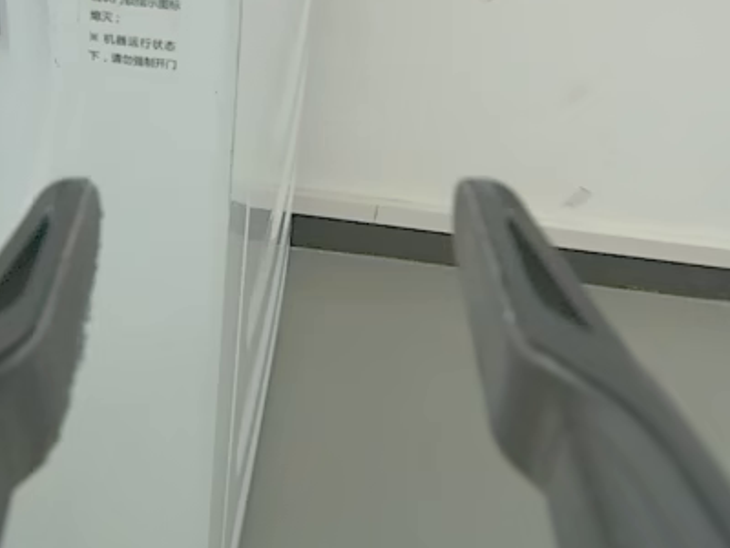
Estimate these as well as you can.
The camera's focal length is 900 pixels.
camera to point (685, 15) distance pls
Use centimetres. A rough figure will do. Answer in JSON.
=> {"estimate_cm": 87}
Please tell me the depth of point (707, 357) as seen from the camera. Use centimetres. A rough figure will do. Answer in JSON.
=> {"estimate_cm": 98}
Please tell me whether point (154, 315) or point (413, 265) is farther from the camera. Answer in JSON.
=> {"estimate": "point (413, 265)"}
